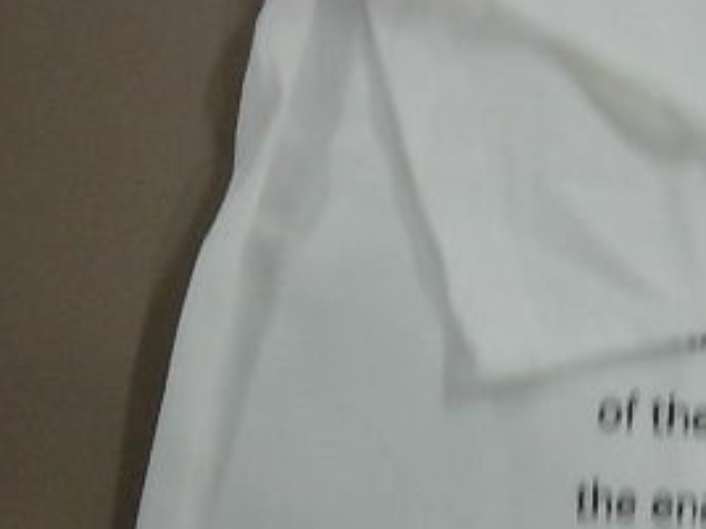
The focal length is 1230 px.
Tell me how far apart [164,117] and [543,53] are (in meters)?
0.088

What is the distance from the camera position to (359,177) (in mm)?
281

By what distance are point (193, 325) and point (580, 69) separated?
0.348ft

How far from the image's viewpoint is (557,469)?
26.6 centimetres

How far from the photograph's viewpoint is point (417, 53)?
28.6 centimetres

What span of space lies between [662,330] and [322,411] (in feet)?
0.258

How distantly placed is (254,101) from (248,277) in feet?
0.134

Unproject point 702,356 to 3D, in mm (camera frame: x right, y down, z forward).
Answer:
(79, 21, 272)

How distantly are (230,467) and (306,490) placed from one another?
0.018 meters

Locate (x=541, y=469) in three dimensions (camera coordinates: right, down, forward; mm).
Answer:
(41, 45, 266)

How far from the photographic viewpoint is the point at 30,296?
281 mm

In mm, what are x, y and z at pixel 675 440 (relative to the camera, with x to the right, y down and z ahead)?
(72, 40, 268)

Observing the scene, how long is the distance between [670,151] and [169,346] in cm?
12.2

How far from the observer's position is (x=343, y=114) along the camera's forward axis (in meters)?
0.285

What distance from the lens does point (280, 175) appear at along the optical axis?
283mm

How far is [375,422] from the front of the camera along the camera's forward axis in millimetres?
270

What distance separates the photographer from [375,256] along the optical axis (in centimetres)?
27.7

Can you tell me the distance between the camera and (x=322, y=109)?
286 millimetres
